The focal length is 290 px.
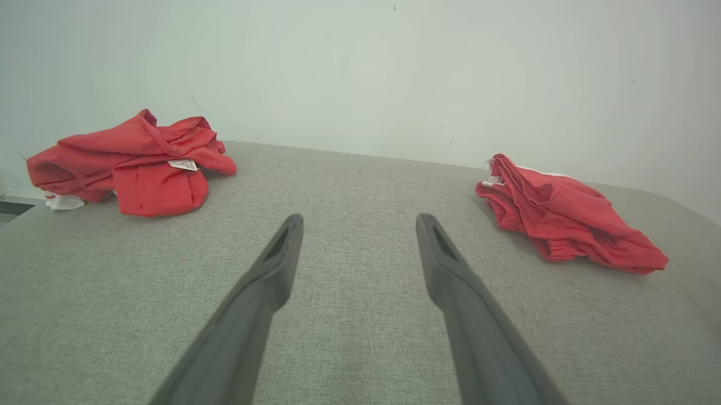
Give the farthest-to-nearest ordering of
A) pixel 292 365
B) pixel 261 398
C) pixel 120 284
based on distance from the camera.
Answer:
pixel 120 284 > pixel 292 365 > pixel 261 398

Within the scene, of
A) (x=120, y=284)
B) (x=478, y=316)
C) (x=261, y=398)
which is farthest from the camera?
(x=120, y=284)

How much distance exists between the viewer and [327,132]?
2.136 feet

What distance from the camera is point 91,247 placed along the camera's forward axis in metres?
0.230

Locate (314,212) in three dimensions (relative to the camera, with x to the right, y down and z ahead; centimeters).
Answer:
(-4.9, 1.1, 30.3)

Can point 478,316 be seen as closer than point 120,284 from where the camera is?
Yes

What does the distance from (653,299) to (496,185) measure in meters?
0.187

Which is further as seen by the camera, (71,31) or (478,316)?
(71,31)

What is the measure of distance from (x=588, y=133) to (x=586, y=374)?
67.0 cm

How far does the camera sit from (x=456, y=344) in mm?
71

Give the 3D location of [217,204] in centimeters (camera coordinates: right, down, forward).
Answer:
(-15.3, 0.2, 29.6)

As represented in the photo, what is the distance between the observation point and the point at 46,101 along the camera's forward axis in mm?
592

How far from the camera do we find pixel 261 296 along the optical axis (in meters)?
0.072

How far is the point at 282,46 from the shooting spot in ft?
1.869

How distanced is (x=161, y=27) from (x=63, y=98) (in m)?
0.300

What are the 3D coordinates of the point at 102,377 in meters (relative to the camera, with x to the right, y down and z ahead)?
(-0.156, 0.106, 0.154)

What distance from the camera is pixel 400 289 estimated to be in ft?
0.764

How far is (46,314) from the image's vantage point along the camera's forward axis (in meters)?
0.177

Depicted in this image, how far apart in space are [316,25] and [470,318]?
624 millimetres

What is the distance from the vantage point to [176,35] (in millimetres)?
552

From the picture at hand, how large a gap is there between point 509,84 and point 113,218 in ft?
2.362

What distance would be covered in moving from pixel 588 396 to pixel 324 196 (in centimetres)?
29.2
